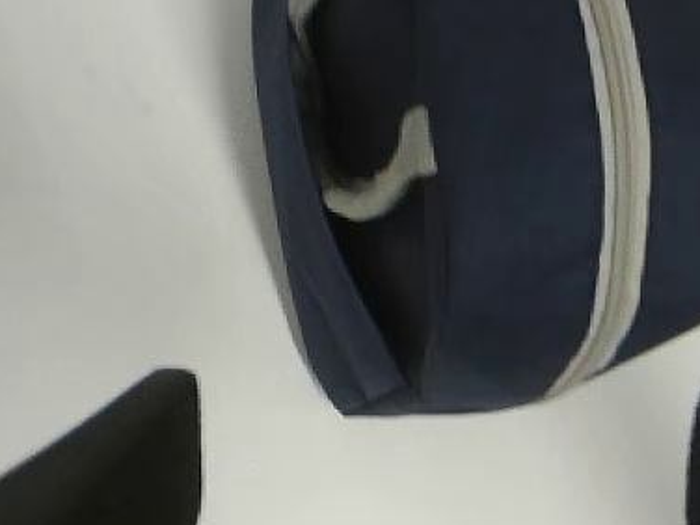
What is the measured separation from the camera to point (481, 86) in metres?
0.26

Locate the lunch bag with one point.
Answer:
[533,118]

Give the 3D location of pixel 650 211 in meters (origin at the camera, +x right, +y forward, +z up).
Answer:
(0.087, 0.259, 0.015)

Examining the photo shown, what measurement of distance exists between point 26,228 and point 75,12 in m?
0.11

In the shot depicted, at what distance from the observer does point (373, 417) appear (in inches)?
17.60

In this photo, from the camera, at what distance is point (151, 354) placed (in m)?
0.44

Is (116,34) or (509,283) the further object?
(116,34)

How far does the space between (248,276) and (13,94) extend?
0.14m

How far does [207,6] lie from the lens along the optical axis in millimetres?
480

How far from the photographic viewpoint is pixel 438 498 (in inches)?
17.52

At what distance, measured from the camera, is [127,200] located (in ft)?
1.49

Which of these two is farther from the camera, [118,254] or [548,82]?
[118,254]

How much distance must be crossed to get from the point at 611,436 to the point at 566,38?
26.3 centimetres

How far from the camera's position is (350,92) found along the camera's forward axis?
0.35 meters

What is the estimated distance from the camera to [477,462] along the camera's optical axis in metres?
0.45

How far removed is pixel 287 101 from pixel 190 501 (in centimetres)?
28.4

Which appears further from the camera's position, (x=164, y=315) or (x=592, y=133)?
(x=164, y=315)

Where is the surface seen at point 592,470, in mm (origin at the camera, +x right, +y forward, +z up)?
(122, 455, -105)
